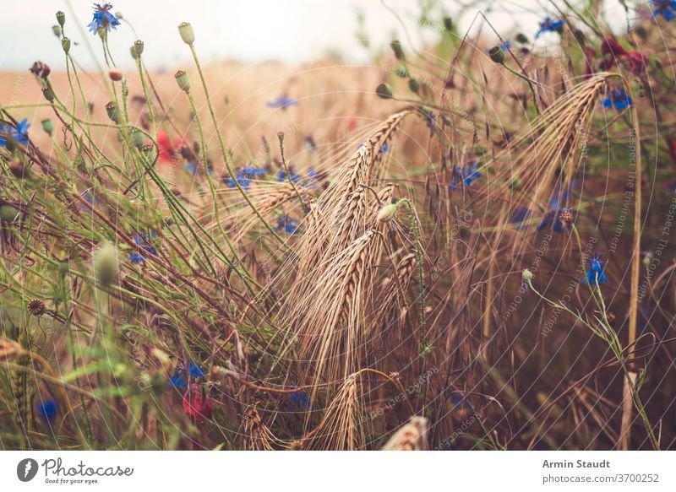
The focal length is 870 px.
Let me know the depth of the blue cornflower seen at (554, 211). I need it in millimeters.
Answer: 595 mm or so.
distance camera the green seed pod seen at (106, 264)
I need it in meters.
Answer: Somewhere near 0.443 m.
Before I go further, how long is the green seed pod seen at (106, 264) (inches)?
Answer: Roughly 0.9 in.
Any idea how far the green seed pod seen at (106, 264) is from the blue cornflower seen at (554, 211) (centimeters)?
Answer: It's about 30.7 cm.
